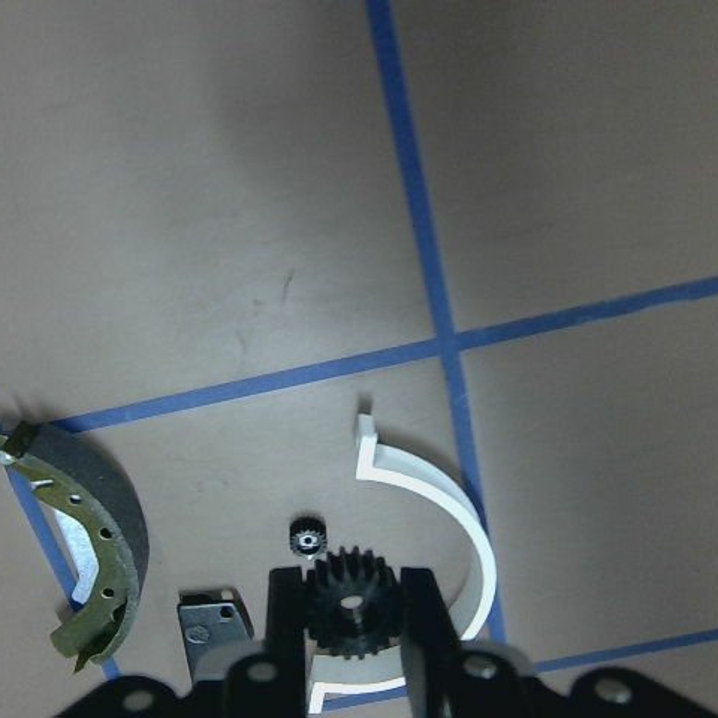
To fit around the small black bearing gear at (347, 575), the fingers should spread 0.8 inches.
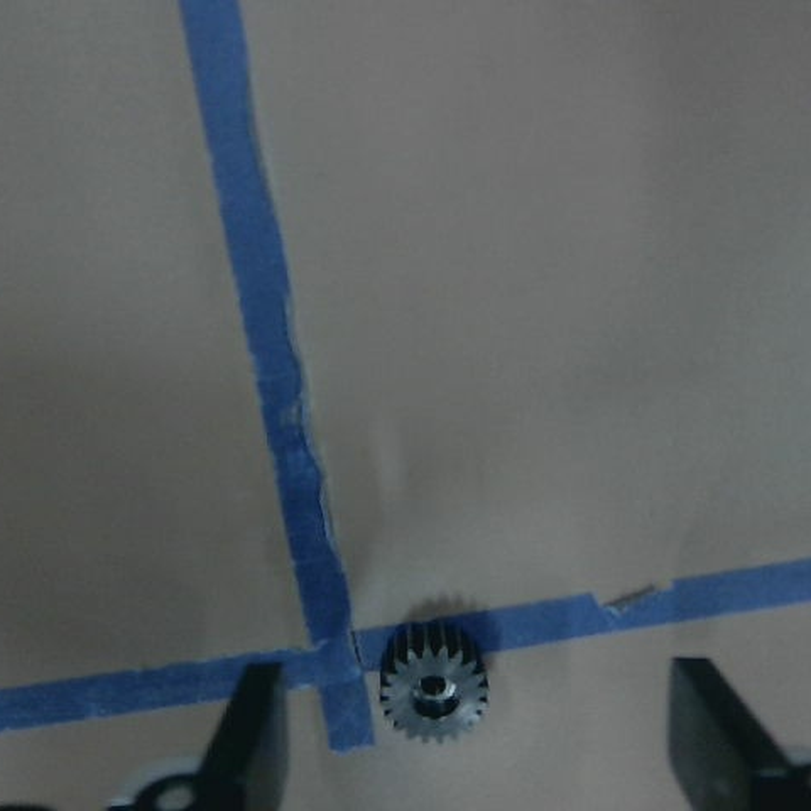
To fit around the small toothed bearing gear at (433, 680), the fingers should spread 0.8 inches.
